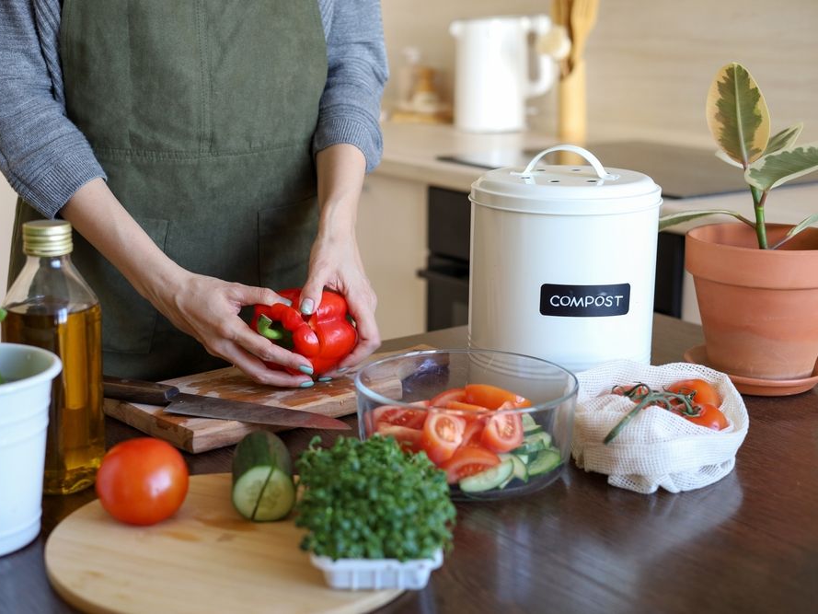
At what distance from the camera does the white electric kettle at (497, 71) appear?
[a] 2.36 m [b] 3.52 m [c] 5.24 m [d] 1.58 m
b
From where this photo was taken, how far away is the mesh produce bag at (653, 431)?
[a] 1.52 m [b] 0.98 m
a
Looking at this photo, is the glass bowl at (475, 416) or the white compost bin at (563, 261) farther from where the picture was taken?
[a] the white compost bin [b] the glass bowl
a
